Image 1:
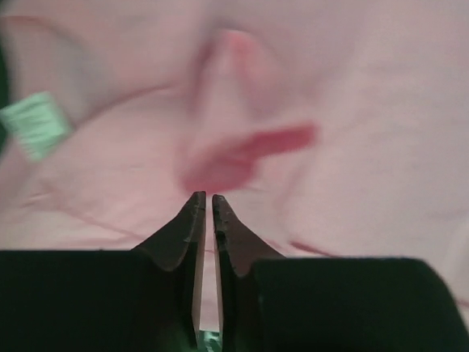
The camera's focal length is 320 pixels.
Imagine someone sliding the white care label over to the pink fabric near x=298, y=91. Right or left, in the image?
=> right
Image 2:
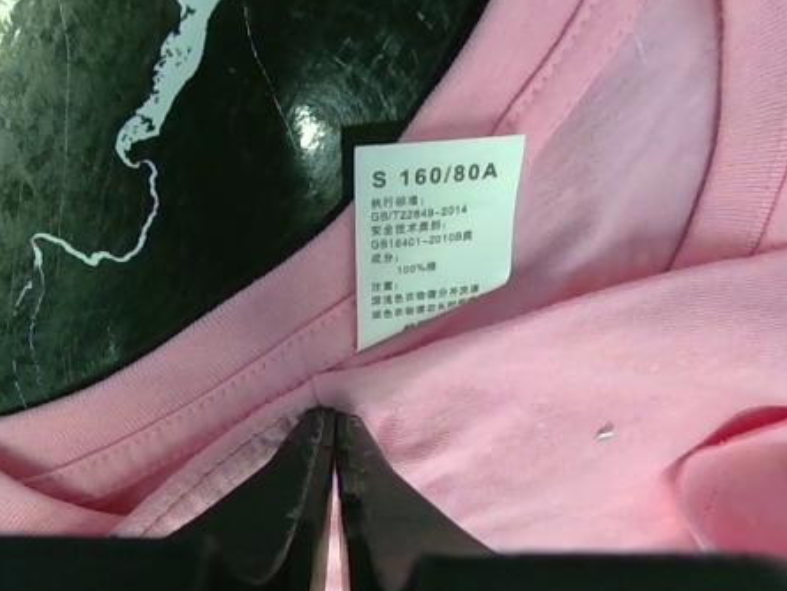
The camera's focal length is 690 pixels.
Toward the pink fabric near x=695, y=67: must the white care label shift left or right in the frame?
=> right
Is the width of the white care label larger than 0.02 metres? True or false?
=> true
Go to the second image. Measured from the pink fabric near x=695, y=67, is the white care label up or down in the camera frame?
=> down
